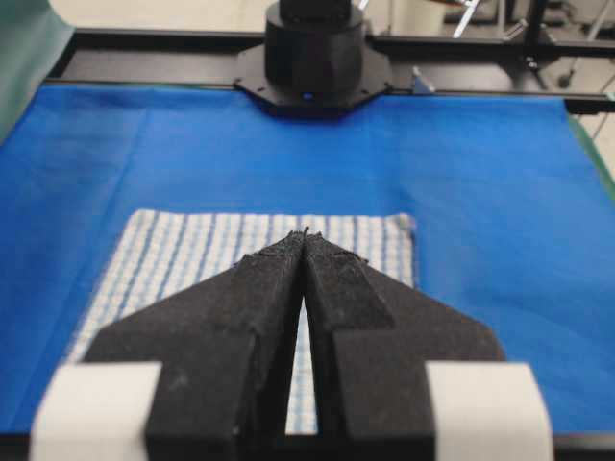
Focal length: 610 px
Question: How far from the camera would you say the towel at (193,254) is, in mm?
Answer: about 549 millimetres

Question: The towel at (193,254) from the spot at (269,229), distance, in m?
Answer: about 0.076 metres

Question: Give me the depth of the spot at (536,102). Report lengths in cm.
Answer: about 73.9 centimetres

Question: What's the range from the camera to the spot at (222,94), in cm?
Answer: about 73.4 centimetres

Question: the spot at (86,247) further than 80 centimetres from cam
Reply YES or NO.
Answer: NO

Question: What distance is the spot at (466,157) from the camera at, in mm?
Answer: about 661 millimetres

